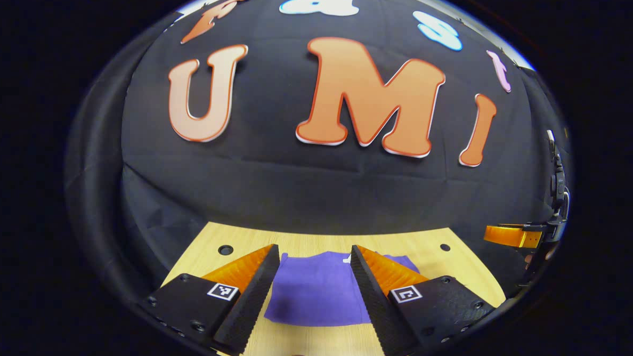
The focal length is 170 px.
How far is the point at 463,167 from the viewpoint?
1.443 feet

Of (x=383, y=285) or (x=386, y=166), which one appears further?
(x=386, y=166)

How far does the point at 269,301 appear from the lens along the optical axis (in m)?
0.329

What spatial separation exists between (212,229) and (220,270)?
61.6 cm

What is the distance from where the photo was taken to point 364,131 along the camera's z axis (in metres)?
0.388

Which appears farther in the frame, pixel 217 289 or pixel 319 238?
pixel 319 238

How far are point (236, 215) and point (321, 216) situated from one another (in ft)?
1.003

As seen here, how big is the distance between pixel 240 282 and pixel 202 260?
1.684 feet

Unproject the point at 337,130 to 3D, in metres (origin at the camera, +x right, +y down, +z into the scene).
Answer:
(0.049, -0.128, 0.391)

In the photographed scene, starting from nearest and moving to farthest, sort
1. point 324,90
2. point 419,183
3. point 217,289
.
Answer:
point 217,289
point 324,90
point 419,183

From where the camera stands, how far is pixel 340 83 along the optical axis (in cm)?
31.9

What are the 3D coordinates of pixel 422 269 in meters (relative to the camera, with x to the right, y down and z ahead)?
(0.379, 0.372, 0.438)

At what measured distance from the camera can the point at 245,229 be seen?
2.049 ft

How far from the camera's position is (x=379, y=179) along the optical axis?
48.1 centimetres

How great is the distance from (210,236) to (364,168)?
0.618m

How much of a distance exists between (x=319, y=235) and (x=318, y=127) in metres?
0.472

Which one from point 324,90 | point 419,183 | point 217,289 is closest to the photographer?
point 217,289

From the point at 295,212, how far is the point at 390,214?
341 millimetres

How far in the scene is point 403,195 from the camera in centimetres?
50.8

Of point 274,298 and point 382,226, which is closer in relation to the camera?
point 274,298

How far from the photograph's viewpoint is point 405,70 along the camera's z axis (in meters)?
0.272

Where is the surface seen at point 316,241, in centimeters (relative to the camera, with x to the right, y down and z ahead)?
(0.1, 27.3, 60.4)

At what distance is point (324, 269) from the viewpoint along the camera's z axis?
0.481 metres
